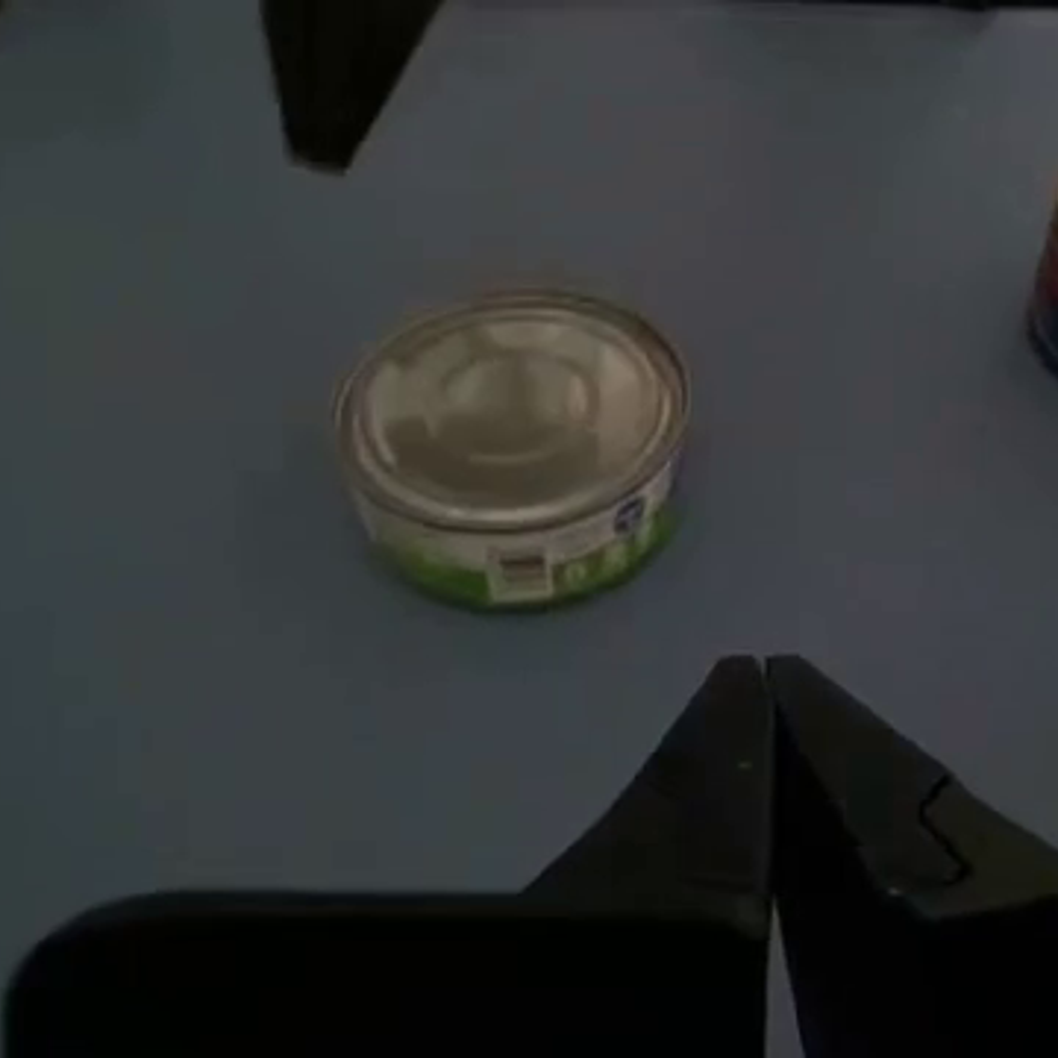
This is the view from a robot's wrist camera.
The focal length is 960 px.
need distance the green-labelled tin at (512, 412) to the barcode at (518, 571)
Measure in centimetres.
4.0 cm
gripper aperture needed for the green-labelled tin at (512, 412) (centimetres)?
8.0 cm
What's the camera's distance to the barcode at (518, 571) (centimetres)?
21.8 cm
